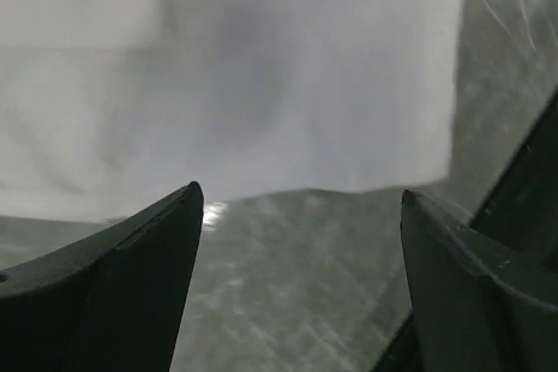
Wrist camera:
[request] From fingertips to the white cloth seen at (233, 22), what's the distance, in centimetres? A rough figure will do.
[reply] About 12 cm.
